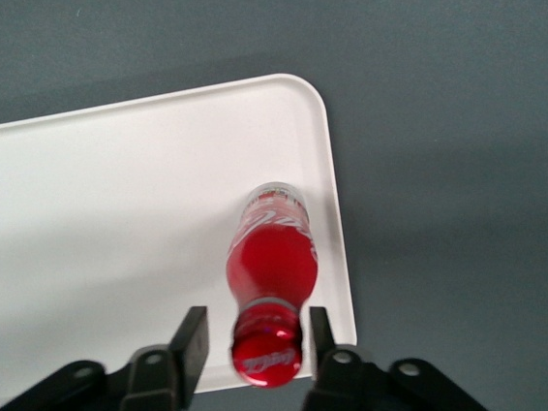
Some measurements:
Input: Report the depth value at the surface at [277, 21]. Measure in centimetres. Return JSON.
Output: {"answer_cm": 27.7}
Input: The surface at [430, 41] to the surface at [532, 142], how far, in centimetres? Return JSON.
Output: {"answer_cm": 12.1}
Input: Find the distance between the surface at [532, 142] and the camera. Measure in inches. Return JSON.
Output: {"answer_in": 12.0}
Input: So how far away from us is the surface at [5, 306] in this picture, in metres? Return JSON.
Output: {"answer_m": 0.335}
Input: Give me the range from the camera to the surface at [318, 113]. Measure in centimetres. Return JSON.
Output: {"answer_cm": 29.2}
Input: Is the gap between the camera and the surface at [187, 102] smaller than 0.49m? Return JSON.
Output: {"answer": true}
